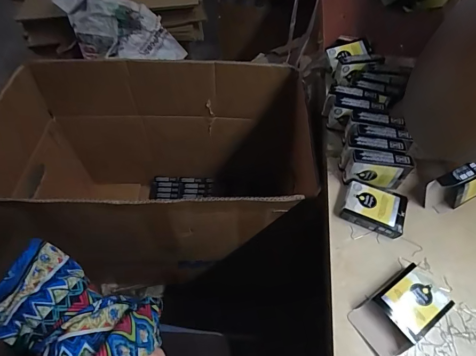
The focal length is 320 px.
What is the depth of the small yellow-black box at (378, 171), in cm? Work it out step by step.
Opposite edges: (347, 162), (411, 171)
True size ~ 8.6 cm
Apparent size = sqrt((411 - 347)**2 + (171 - 162)**2) = 65 px
Depth = focal length * true size / apparent size = 320 * 8.6 / 65 = 42.3 cm
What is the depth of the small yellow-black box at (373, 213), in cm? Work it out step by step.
Opposite edges: (343, 200), (405, 219)
True size ~ 8.3 cm
Apparent size = sqrt((405 - 343)**2 + (219 - 200)**2) = 65 px
Depth = focal length * true size / apparent size = 320 * 8.3 / 65 = 40.9 cm
